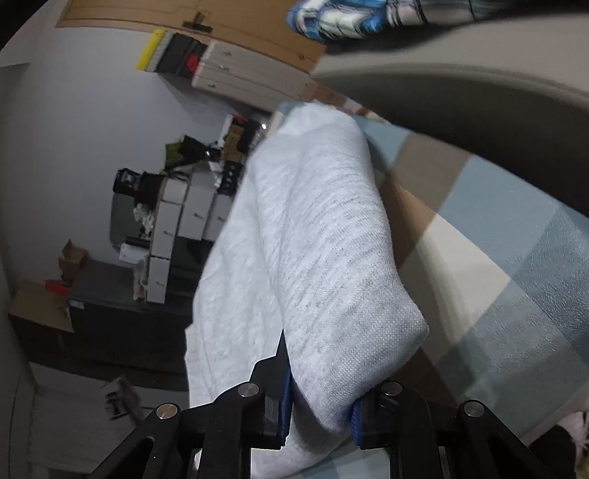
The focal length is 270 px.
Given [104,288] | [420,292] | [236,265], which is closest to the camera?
[420,292]

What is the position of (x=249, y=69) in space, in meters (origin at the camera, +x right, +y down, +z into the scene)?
(-0.244, -0.870, 1.185)

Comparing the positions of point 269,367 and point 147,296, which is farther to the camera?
point 147,296

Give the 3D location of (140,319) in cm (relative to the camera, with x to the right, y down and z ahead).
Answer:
(-116.4, 56.8, 174.2)

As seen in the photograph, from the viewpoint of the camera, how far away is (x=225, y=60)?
3.707 feet

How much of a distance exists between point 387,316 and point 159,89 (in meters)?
1.932

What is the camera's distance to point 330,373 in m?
0.075

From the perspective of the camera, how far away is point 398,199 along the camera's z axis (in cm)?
16.2

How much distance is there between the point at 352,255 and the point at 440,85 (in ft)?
0.364

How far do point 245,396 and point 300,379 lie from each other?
0.020 m

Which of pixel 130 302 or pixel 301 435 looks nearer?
pixel 301 435

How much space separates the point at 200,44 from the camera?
1150 millimetres

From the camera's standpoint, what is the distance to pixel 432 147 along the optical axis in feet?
0.475

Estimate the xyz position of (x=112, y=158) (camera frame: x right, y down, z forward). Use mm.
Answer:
(-1291, -592, 1545)

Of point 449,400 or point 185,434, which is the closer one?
point 185,434

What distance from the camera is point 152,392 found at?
2292 millimetres

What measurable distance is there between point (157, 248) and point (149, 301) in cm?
45.4

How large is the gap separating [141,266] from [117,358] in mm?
1102

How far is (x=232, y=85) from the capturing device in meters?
1.211

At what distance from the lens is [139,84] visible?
53.71 inches

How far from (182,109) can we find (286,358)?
1876 millimetres

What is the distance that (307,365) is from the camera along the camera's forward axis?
81mm

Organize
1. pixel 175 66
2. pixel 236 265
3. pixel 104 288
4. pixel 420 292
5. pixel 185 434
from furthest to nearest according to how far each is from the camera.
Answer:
pixel 104 288 → pixel 175 66 → pixel 236 265 → pixel 420 292 → pixel 185 434
